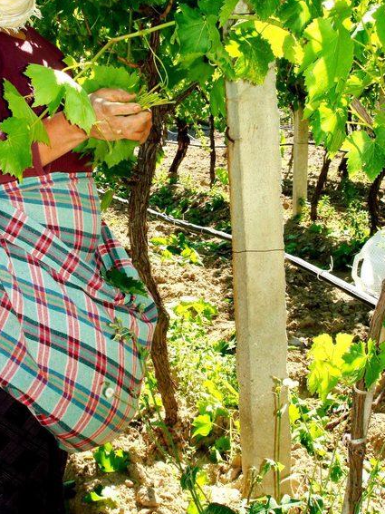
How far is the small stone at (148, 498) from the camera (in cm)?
236.4
